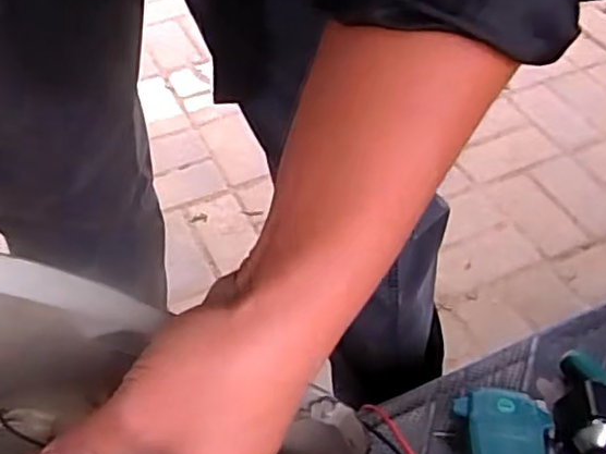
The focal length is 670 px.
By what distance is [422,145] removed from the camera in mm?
233

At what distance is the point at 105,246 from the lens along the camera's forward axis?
562 millimetres

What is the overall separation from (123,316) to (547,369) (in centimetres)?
42.5

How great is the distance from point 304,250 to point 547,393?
1.370ft

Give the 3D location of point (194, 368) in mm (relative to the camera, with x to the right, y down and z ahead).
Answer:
(-36, 48, 220)

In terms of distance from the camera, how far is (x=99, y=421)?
9.03 inches

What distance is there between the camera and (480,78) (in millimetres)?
241

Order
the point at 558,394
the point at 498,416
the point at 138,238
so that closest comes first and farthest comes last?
the point at 498,416
the point at 558,394
the point at 138,238

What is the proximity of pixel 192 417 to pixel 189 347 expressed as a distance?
23 millimetres

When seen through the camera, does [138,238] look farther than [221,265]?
No

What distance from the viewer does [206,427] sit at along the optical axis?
21.9 cm

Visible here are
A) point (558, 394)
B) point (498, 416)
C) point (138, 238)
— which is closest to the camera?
point (498, 416)

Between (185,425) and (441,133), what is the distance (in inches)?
5.23

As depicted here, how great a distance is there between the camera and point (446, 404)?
0.543m

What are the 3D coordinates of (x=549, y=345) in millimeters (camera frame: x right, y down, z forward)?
(223, 109, 595)

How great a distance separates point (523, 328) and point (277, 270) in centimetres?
80.0

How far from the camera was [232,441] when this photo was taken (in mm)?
222

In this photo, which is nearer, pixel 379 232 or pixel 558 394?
pixel 379 232

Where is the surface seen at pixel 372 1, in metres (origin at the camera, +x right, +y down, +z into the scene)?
(0.022, -0.071, 0.226)

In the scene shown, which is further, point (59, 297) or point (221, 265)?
point (221, 265)

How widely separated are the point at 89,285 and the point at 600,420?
403 mm

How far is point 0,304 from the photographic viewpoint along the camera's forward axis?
31.1 cm

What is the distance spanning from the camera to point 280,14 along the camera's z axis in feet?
1.398
